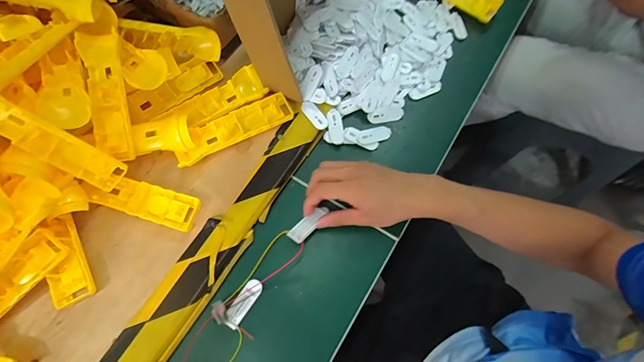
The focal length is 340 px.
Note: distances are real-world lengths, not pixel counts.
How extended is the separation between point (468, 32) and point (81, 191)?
1.888ft

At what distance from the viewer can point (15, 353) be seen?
368mm

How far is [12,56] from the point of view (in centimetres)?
36.8

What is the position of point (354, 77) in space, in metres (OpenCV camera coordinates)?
(0.045, -0.144, 0.468)

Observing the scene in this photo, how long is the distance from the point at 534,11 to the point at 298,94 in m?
0.649

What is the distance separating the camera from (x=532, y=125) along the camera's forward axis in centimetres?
81.0

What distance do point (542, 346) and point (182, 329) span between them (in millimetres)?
444

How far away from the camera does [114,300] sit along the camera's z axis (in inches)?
15.23

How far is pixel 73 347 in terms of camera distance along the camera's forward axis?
14.69 inches

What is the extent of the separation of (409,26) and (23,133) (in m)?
0.510

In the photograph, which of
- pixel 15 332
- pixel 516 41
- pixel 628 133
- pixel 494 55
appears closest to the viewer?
pixel 15 332

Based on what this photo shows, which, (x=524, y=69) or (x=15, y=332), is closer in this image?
(x=15, y=332)

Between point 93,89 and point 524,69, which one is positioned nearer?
point 93,89

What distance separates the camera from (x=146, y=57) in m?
0.426

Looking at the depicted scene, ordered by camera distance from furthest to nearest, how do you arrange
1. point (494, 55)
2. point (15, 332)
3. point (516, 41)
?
point (516, 41)
point (494, 55)
point (15, 332)

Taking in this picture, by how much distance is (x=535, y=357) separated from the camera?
1.348 feet

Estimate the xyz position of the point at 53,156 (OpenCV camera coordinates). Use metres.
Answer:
(-0.298, -0.027, 0.374)

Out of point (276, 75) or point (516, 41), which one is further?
point (516, 41)

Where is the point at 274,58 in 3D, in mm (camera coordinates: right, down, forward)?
(-55, -142, 389)

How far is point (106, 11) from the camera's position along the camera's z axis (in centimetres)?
43.1

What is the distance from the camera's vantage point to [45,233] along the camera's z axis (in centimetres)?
37.4

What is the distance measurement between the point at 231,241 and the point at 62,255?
185 millimetres

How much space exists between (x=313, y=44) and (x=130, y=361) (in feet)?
1.435
